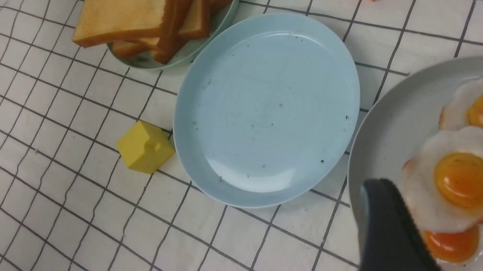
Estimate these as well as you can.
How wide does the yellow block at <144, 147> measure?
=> It's about 5 cm across.
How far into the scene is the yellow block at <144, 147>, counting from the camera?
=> 44 cm.
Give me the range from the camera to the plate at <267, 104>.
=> I'd estimate 43 cm.
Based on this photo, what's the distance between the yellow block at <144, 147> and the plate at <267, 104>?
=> Looks like 13 cm.
